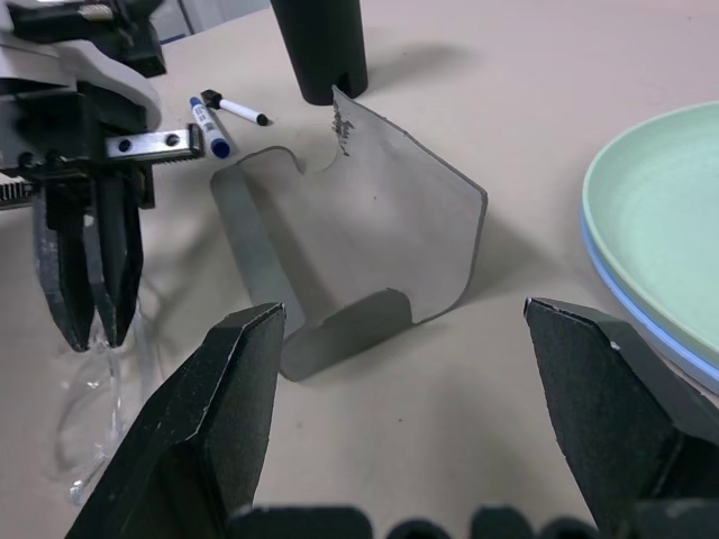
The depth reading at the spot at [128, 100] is 200 millimeters.
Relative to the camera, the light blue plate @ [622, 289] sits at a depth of 165 millimeters.
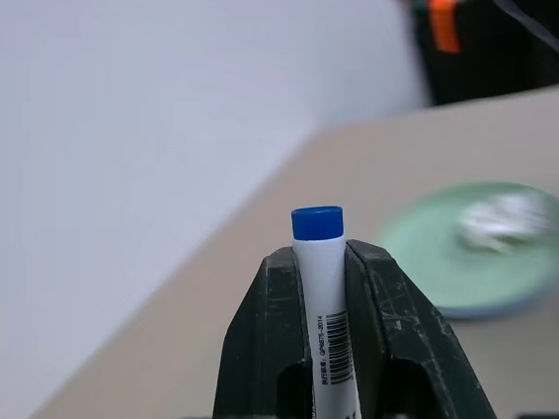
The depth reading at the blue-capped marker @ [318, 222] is 92 millimeters.
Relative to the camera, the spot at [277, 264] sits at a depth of 81 millimeters.
